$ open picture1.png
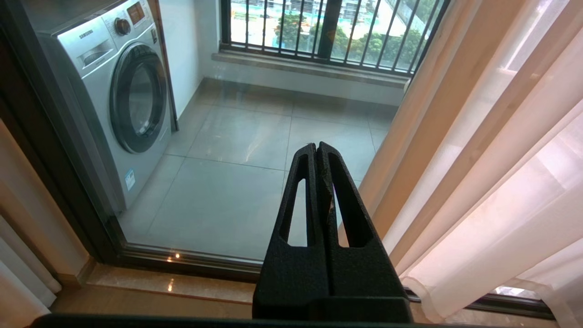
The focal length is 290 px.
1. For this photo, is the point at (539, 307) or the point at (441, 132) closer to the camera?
Comparing the point at (539, 307) and the point at (441, 132), the smaller distance from the camera belongs to the point at (441, 132).
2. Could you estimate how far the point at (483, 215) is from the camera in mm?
The camera sees the point at (483, 215) at a depth of 882 millimetres.
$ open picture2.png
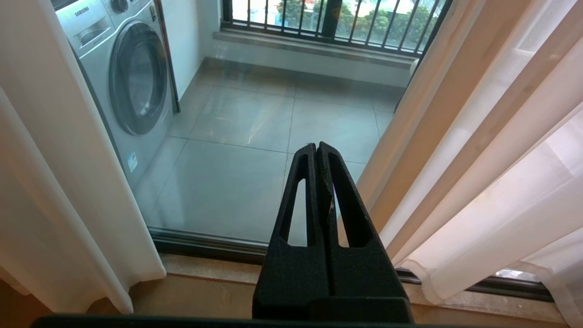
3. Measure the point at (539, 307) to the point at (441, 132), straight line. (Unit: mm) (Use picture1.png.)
The point at (441, 132) lies at a distance from the point at (539, 307) of about 1170 millimetres.
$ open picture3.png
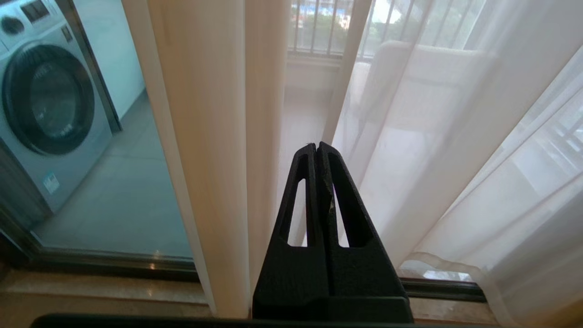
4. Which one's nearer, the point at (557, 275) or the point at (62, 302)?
Looking at the point at (557, 275) and the point at (62, 302), the camera sits closer to the point at (557, 275).
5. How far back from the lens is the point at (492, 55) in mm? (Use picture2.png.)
The estimated depth of the point at (492, 55) from the camera is 435 millimetres.
